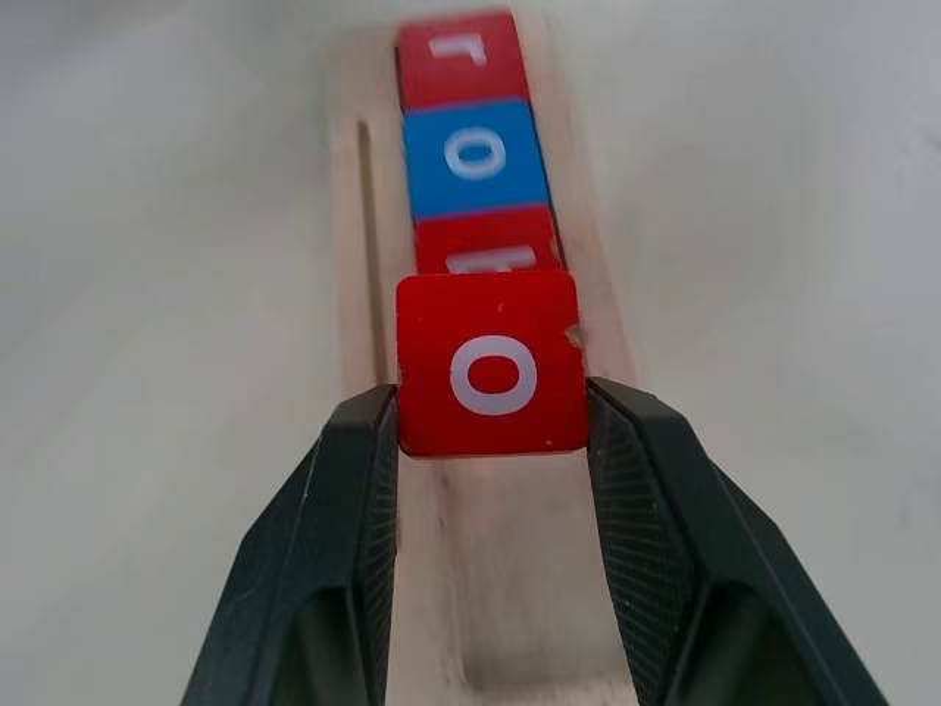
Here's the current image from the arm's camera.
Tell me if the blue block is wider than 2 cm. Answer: yes
